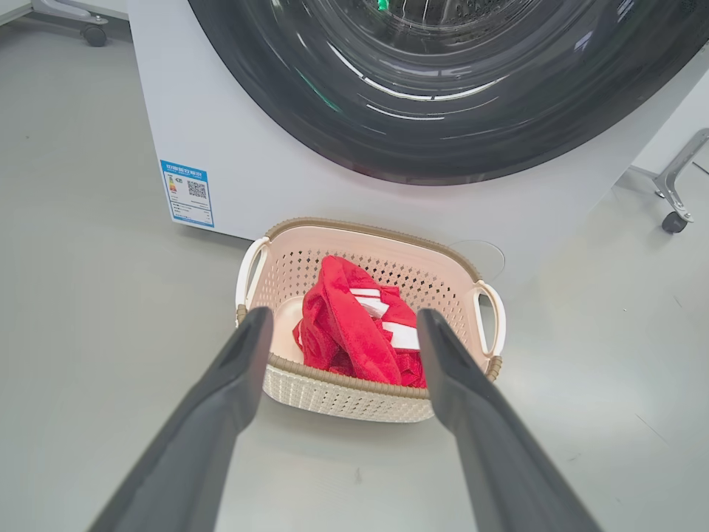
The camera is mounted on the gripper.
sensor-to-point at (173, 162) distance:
20 in
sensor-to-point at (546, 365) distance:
23 in
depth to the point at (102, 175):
26 in
